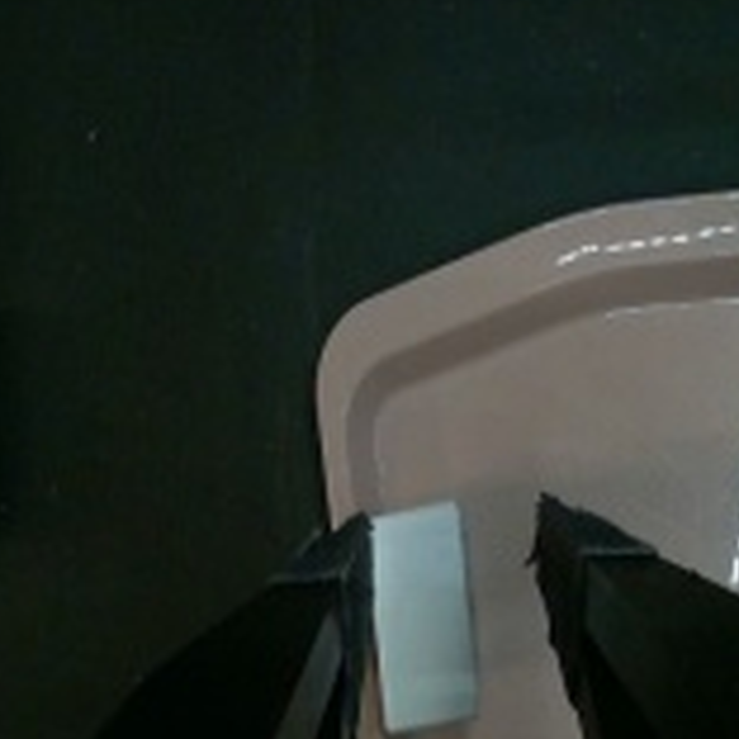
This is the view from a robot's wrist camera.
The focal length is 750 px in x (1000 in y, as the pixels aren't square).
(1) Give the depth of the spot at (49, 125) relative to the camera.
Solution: 25.0 centimetres
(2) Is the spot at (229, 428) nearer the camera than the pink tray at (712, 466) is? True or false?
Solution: false
